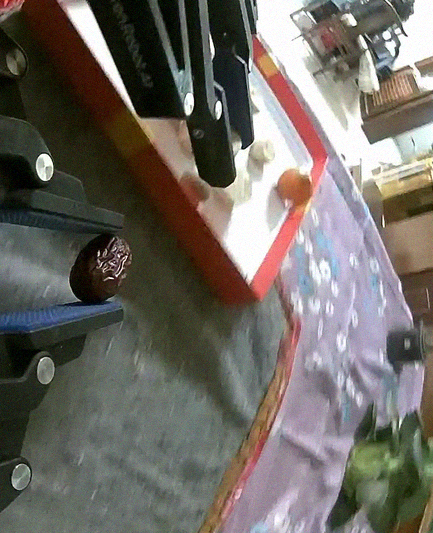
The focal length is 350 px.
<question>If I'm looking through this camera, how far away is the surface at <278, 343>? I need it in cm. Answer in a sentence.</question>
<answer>The camera depth at the surface at <278, 343> is 28 cm.</answer>
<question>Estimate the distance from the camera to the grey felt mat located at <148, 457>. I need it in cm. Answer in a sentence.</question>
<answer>Seen from the camera, the grey felt mat located at <148, 457> lies at a depth of 18 cm.</answer>
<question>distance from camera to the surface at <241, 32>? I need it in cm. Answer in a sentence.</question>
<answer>The range from the camera to the surface at <241, 32> is 14 cm.</answer>
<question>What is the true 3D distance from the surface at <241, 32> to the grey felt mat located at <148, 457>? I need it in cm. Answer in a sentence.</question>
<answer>From the surface at <241, 32> to the grey felt mat located at <148, 457> it is 24 cm.</answer>
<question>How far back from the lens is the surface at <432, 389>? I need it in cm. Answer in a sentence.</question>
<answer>From where the picture was taken, the surface at <432, 389> is about 114 cm away.</answer>
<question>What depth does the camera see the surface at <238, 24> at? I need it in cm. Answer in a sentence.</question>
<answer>The camera sees the surface at <238, 24> at a depth of 14 cm.</answer>
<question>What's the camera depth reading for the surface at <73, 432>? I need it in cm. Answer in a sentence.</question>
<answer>The depth of the surface at <73, 432> is 16 cm.</answer>
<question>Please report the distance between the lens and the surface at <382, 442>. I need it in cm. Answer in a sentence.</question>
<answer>In camera coordinates, the surface at <382, 442> has a depth of 35 cm.</answer>
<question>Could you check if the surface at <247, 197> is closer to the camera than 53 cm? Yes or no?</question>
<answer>yes</answer>
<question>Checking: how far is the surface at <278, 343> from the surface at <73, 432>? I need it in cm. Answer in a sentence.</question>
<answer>The 3D distance between the surface at <278, 343> and the surface at <73, 432> comes to 18 cm.</answer>
